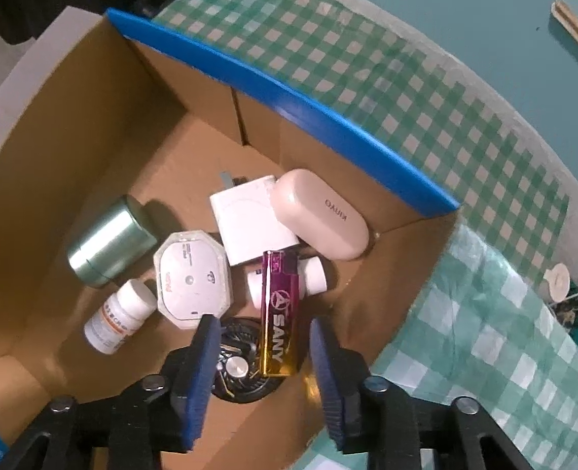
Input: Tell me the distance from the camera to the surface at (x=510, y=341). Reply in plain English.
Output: Close to 9.1 inches.
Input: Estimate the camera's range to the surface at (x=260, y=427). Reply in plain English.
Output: Close to 6.8 inches.
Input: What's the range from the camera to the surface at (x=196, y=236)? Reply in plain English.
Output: About 8.2 inches from the camera.
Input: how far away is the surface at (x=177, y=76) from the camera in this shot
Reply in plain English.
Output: 7.0 inches or so.
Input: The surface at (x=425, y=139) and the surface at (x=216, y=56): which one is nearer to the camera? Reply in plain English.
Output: The nearer one is the surface at (x=216, y=56).
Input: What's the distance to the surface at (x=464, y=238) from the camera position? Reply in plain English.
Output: Close to 9.3 inches.
